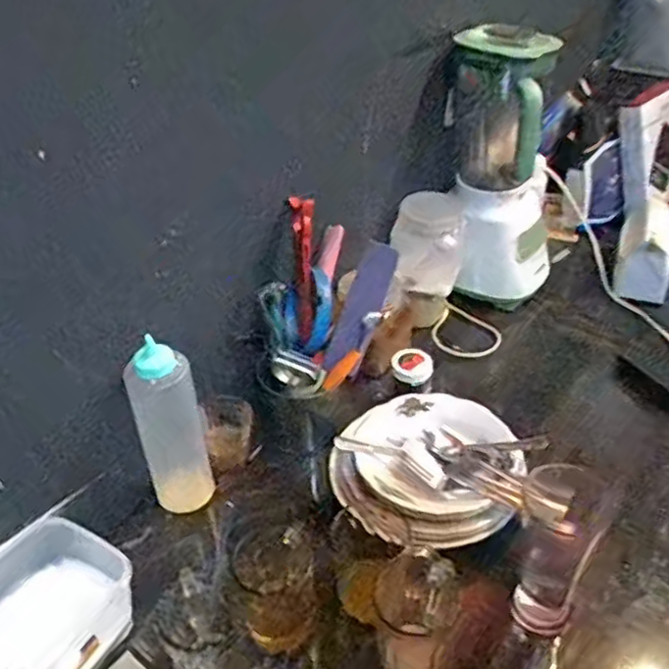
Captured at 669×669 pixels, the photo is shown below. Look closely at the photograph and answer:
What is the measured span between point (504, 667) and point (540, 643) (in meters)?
0.047

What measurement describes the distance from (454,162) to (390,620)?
682 millimetres

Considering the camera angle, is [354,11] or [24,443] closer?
[24,443]

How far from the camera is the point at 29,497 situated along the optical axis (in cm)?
73.5

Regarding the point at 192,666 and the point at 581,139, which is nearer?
the point at 192,666

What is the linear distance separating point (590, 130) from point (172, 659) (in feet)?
3.858

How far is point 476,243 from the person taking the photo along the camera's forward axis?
3.572ft

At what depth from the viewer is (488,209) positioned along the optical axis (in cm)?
109.1

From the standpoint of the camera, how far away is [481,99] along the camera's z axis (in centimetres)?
97.6

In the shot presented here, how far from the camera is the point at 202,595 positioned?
27.62 inches

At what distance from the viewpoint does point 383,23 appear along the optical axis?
2.890 ft

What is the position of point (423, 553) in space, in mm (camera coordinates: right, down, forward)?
(86, 212, 680)

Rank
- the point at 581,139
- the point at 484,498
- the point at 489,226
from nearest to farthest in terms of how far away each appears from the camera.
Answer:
the point at 484,498
the point at 489,226
the point at 581,139

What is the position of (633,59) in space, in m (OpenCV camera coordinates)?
(0.543, -0.501, 1.279)

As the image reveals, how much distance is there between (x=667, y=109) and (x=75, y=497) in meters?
1.186

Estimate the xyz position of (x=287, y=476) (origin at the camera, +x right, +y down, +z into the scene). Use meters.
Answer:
(-0.061, 0.184, 0.915)

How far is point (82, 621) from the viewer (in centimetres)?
70.1

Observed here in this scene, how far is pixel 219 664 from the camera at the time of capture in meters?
0.681

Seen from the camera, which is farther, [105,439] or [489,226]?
[489,226]

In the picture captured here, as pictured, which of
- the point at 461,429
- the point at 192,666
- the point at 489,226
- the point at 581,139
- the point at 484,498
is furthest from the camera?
the point at 581,139

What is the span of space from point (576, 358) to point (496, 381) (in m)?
0.129

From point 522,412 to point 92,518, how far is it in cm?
66.2

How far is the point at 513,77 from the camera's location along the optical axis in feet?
2.998
